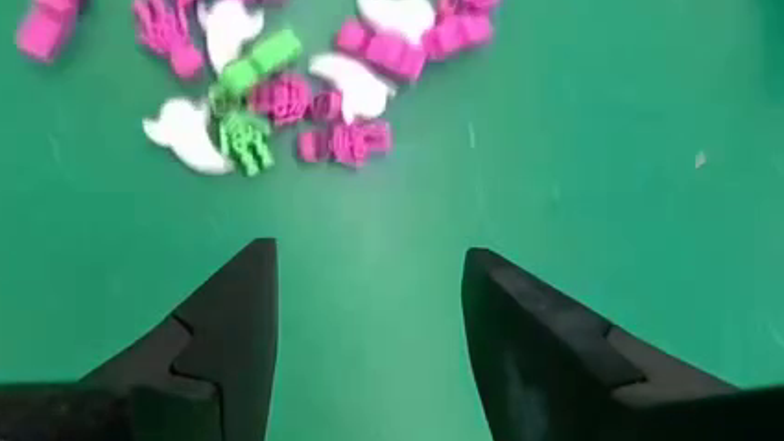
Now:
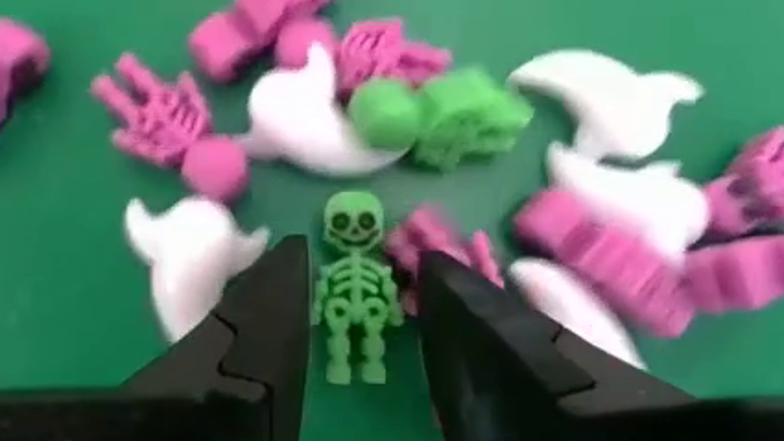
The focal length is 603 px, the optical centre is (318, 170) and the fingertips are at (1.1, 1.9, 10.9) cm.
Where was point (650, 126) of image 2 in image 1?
out of view
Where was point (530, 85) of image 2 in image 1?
out of view
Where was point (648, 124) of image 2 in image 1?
out of view
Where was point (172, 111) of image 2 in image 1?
[169, 27]
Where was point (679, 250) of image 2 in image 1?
[419, 36]
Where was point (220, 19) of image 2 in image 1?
out of view
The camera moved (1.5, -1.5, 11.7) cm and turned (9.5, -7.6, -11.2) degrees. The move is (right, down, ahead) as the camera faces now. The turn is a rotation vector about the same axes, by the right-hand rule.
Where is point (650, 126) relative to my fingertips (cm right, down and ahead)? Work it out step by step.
Match in image 1: out of view, so can't triangulate
Depth ~ 11.5 cm
Right of the camera = (x - centre x) * depth / focal length = (650 - 318) * 11.5 / 603 = 6.3 cm
Down from the camera = (y - centre y) * depth / focal length = (126 - 170) * 11.5 / 603 = -0.8 cm
Offset = (right, down, depth) - fingertips = (6.3, -0.8, 11.5) - (1.1, 1.9, 10.9) = (5.2, -2.7, 0.6) cm
If I closed now, would that point be between the fingertips? no
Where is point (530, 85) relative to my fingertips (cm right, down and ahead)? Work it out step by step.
Match in image 1: out of view, so can't triangulate
Depth ~ 12.3 cm
Right of the camera = (x - centre x) * depth / focal length = (530 - 318) * 12.3 / 603 = 4.3 cm
Down from the camera = (y - centre y) * depth / focal length = (85 - 170) * 12.3 / 603 = -1.7 cm
Offset = (right, down, depth) - fingertips = (4.3, -1.7, 12.3) - (1.1, 1.9, 10.9) = (3.2, -3.6, 1.4) cm
If I closed now, would that point be between the fingertips? no
